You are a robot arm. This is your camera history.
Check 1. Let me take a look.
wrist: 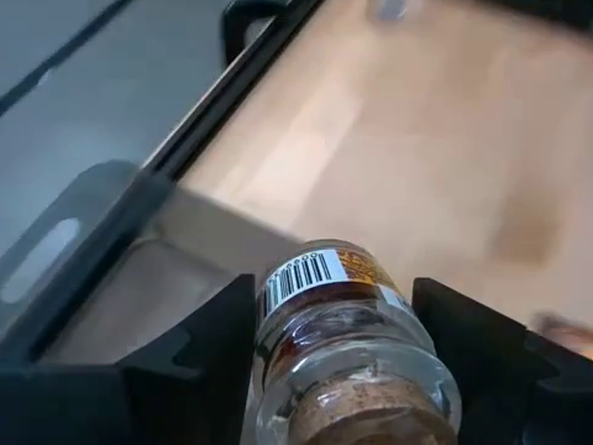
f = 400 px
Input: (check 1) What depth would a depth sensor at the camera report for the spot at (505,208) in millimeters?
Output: 326
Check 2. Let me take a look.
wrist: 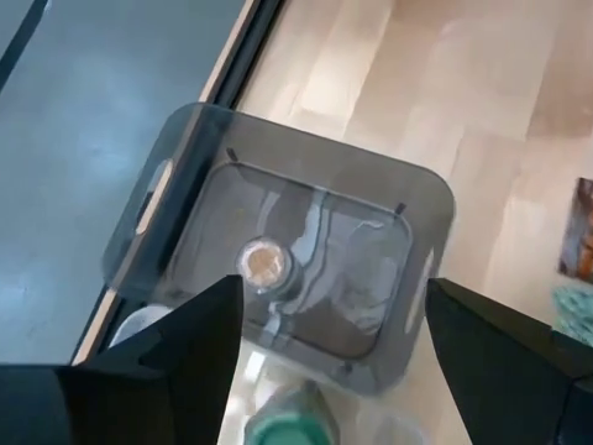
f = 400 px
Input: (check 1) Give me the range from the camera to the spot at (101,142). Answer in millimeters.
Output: 1352
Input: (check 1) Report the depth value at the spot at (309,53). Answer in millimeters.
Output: 404
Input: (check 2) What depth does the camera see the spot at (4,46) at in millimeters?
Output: 1412
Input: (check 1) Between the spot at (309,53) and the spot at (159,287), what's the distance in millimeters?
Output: 272
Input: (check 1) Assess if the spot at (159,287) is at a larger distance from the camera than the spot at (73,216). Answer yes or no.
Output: Yes.
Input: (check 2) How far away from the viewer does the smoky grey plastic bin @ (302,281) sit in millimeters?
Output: 316
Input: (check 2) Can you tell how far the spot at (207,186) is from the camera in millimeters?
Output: 339
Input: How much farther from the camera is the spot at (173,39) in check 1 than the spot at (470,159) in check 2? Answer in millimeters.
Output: 1301
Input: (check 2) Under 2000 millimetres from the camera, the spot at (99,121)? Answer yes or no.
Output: Yes.
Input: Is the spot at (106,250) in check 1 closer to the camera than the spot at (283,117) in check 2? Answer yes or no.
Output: Yes.
